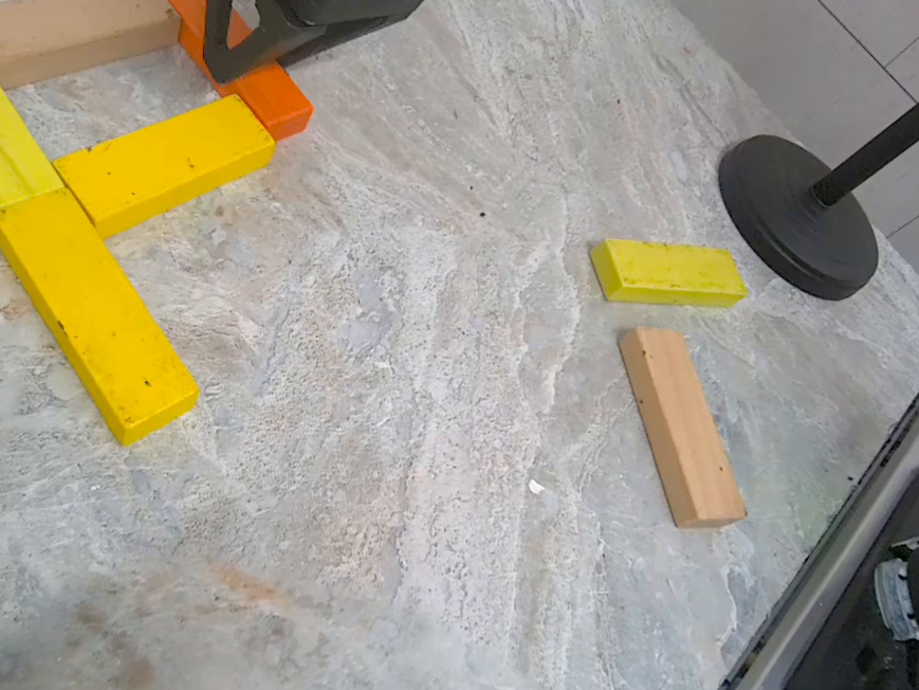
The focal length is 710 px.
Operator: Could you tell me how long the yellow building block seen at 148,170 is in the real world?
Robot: around 3.3 inches
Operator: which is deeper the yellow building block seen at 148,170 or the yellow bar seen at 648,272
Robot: That would be the yellow bar.
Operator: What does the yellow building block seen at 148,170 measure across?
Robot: That'd be about 1.3 inches.
